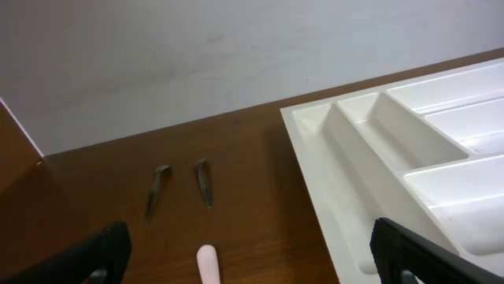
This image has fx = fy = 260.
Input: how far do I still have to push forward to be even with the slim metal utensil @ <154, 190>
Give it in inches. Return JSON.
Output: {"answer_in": 10.7}
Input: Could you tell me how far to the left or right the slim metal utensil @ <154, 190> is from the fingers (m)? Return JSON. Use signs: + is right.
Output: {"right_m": -0.162}
